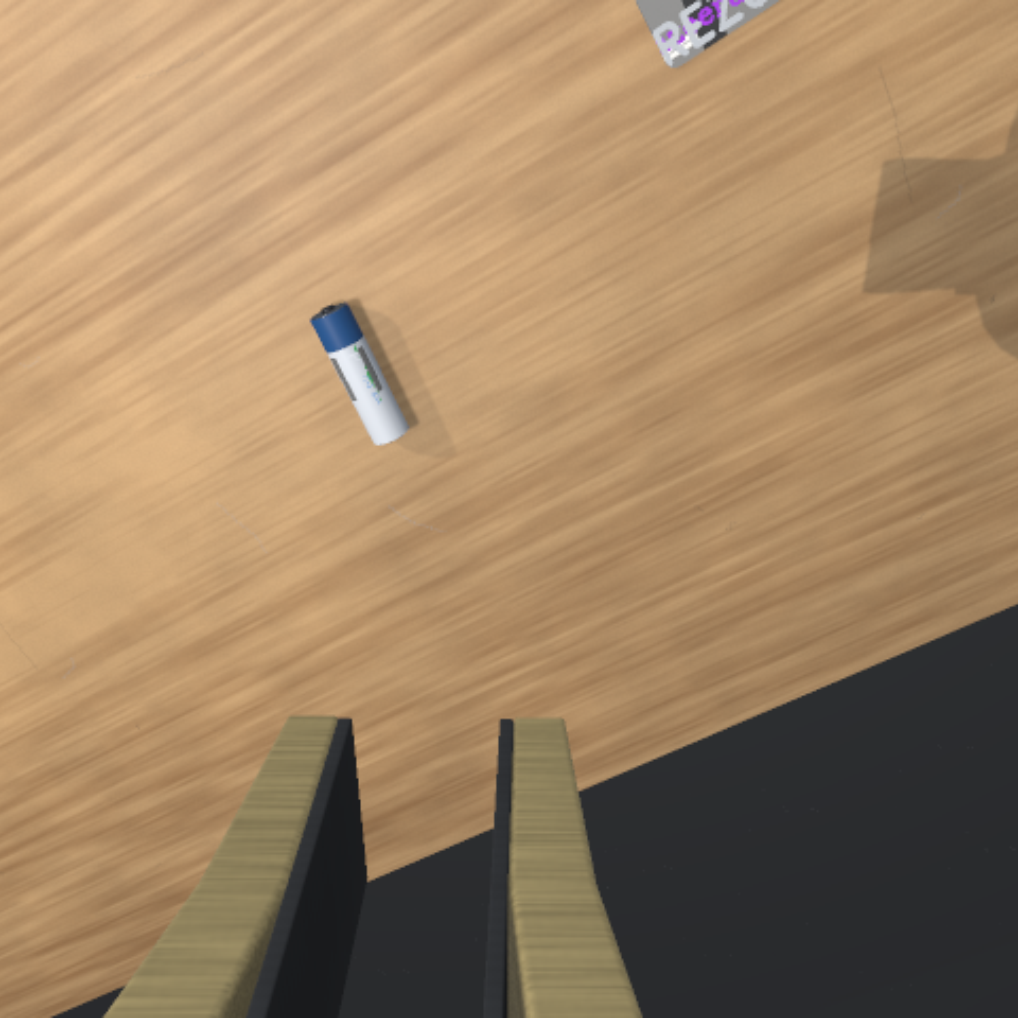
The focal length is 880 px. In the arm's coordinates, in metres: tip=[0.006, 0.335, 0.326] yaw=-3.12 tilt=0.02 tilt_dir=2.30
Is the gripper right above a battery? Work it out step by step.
Battery: pixel (359, 374)
Spot straight below the gripper: (495, 282)
Gap right in the picture ≈ -0.047 m
Gap up in the picture ≈ -0.029 m
Picture right, in the arm's axes = (cos(yaw), sin(yaw)) = (cos(-3.12), sin(-3.12)) = (-1.000, -0.022)
Picture up, in the arm's axes = (-sin(yaw), cos(yaw)) = (0.022, -1.000)
Move = gap right × picture right + gap up × picture up = -0.047 × (-1.000, -0.022) + (-0.029) × (0.022, -1.000) = (0.046, 0.030) m
Goal = tip + move = (0.006, 0.335) + (0.046, 0.030) = (0.052, 0.365) m
Length of the move = √(0.046² + 0.030²) = 0.055 m
Lined up (within 0.02 m)? 0.055 ≥ 0.02, so no
